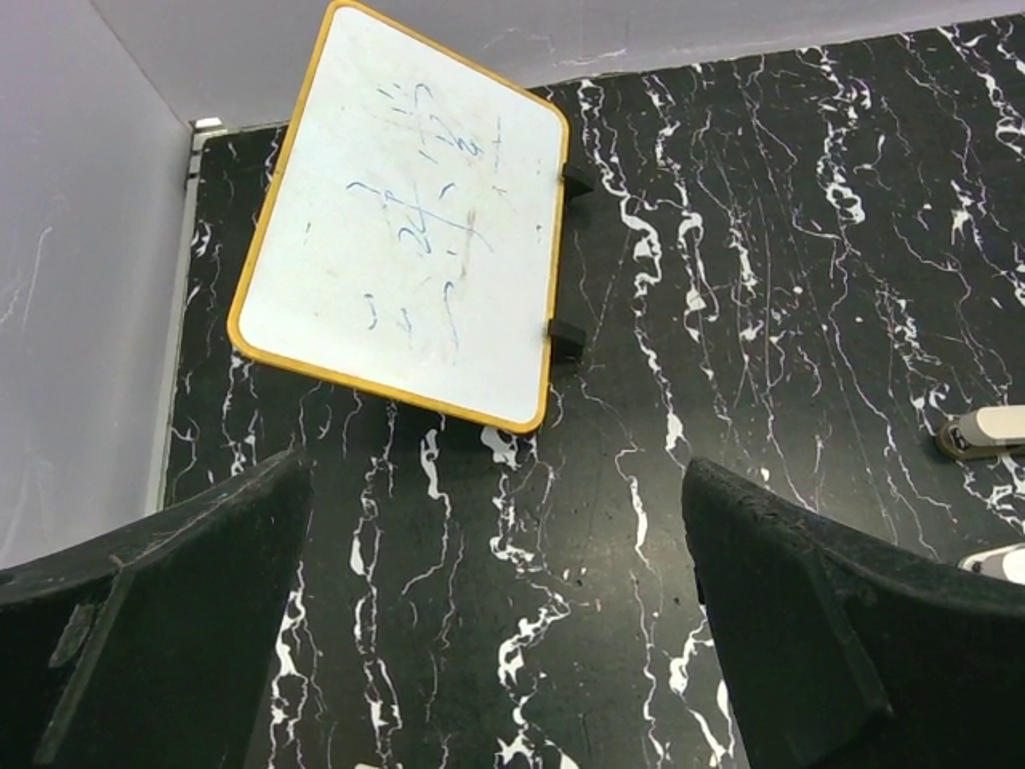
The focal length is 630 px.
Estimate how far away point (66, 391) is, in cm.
43.9
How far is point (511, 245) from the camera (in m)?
0.470
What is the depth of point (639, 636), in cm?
40.2
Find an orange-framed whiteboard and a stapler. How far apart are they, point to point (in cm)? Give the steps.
Orange-framed whiteboard: pixel (401, 273), depth ≈ 41.7 cm
Stapler: pixel (990, 431), depth ≈ 39.0 cm
Offset in the image plane ≈ 38.8 cm
Depth offset = 41.7 − 39.0 = 2.7 cm
Total distance = √(offset in the image plane² + depth offset²) = √(38.8² + 2.7²) = 38.9 cm
